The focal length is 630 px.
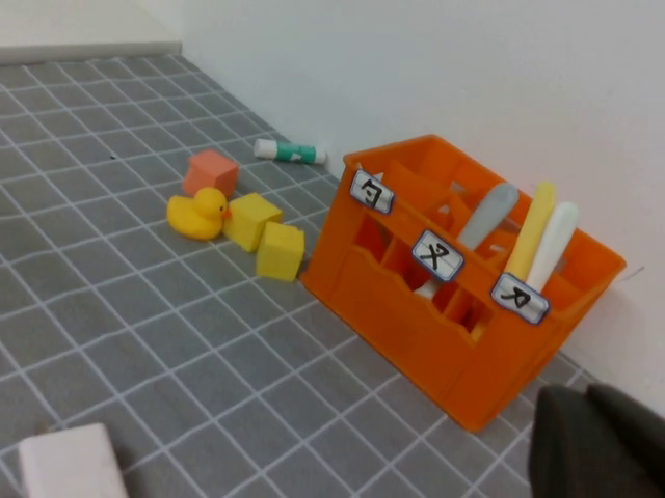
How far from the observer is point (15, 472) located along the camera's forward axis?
33.8 cm

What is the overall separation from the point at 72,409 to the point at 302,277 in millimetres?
221

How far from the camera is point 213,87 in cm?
76.6

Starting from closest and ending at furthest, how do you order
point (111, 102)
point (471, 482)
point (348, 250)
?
point (471, 482) < point (348, 250) < point (111, 102)

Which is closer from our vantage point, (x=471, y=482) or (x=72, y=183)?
(x=471, y=482)

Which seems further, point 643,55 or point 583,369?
point 583,369

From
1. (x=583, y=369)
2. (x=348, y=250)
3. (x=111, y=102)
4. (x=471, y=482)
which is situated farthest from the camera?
(x=111, y=102)

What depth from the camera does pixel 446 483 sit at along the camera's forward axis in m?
0.425

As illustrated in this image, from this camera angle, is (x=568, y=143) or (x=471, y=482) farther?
(x=568, y=143)

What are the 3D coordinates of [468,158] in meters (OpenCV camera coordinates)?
(0.122, -0.092, 0.558)

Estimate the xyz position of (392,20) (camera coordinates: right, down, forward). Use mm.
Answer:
(60, -236, 618)

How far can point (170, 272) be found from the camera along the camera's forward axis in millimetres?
494

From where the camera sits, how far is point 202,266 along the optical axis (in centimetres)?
51.2

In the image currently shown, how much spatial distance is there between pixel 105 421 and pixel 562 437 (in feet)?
1.098

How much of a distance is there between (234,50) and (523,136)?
1.265 feet

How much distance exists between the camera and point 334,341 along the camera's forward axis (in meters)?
0.498

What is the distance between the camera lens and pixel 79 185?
0.544m

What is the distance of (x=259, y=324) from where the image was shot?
48.2cm

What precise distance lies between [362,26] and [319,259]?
270mm

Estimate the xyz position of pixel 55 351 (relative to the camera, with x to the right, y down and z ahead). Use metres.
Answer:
(-0.174, 0.056, 0.402)

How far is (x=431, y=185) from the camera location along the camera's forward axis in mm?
541

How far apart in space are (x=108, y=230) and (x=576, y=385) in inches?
16.44

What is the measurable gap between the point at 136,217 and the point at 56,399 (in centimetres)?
19.9
